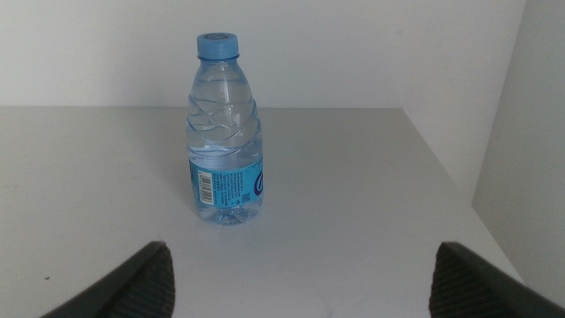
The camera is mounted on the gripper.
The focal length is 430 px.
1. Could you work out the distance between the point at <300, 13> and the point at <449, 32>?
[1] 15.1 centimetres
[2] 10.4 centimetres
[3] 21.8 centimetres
[3] 21.8 centimetres
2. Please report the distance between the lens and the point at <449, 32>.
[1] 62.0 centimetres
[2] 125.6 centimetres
[1] 62.0 centimetres
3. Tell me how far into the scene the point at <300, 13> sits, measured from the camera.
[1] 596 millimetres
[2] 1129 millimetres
[1] 596 millimetres
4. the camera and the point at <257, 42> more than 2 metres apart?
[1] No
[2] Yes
[1] No
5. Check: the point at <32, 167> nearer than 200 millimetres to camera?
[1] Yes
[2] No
[2] No
